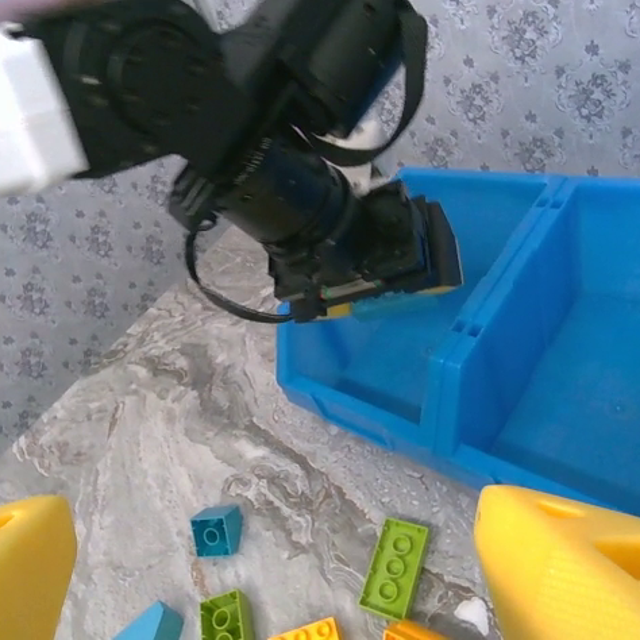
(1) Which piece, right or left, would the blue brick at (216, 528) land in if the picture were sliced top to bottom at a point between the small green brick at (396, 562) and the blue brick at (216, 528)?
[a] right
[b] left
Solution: [b] left
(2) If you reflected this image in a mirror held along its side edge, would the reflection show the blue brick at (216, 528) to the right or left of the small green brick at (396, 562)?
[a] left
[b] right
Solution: [b] right
